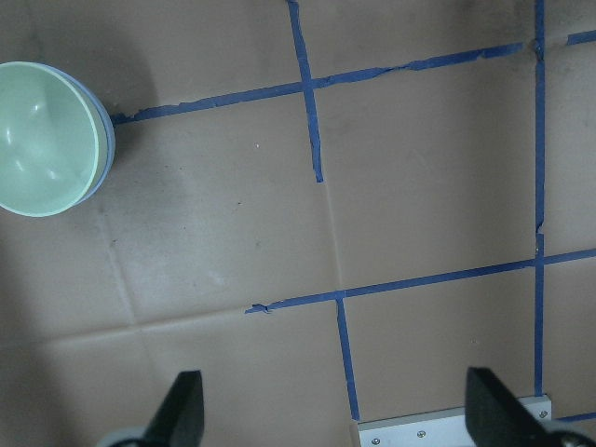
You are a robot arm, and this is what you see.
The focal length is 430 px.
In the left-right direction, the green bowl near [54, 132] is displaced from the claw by 26 cm left.
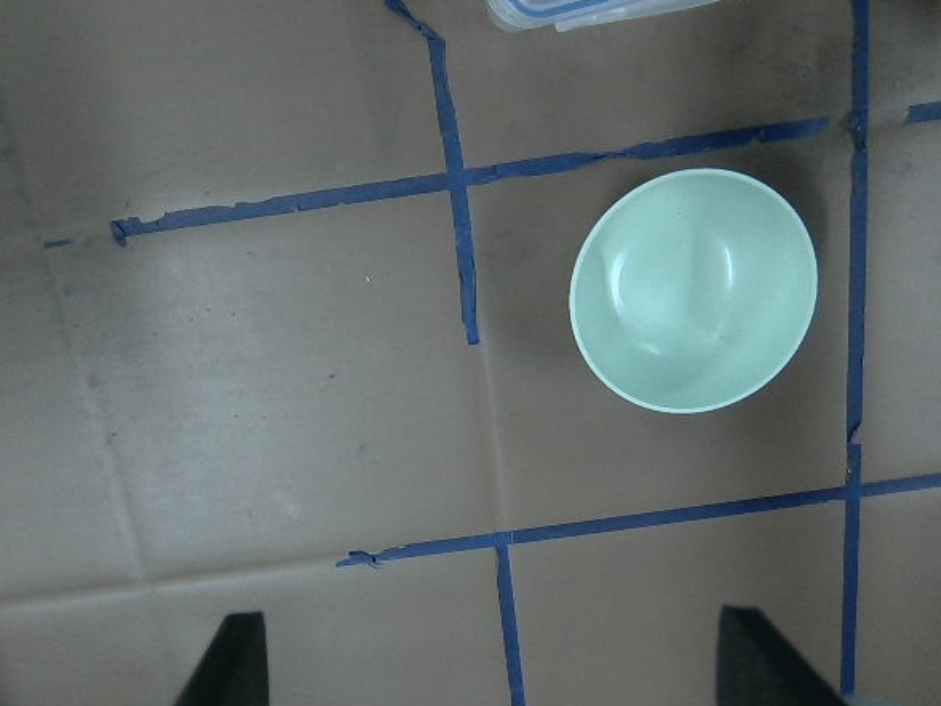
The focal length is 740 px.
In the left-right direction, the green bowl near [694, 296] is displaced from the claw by 15 cm right.
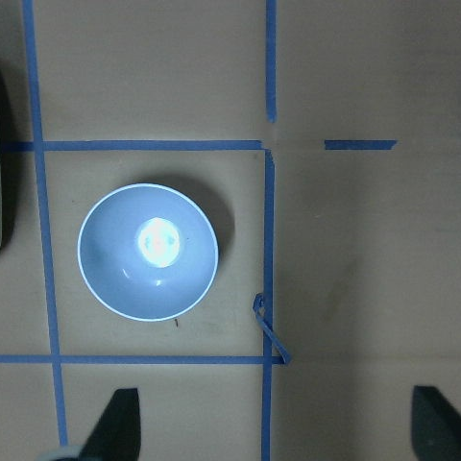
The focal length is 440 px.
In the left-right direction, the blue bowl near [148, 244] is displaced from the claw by 11 cm left.
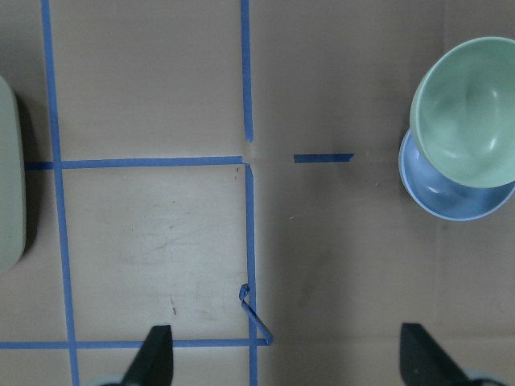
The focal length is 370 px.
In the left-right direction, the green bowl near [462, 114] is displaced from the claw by 20 cm right.
